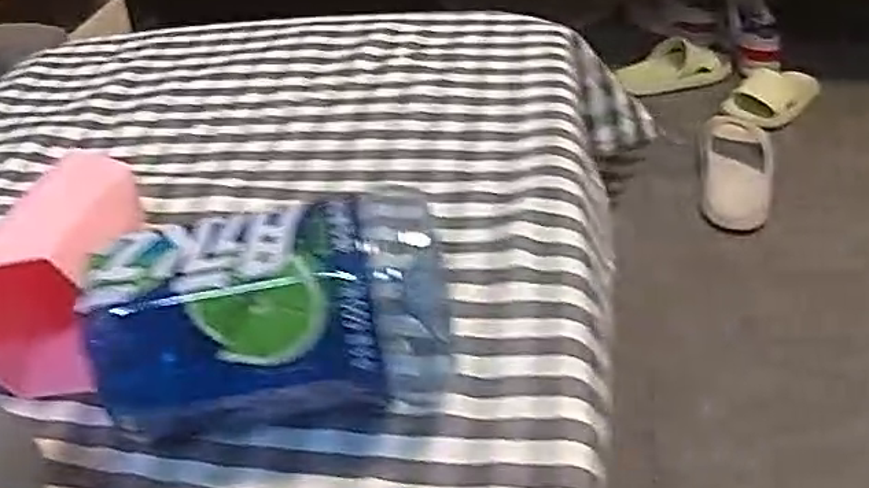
To grasp the blue bottle, the gripper must open about 65 millimetres.
End to end, the blue bottle spans about 108 millimetres.
From the lens, the pink cup is about 289 millimetres away.
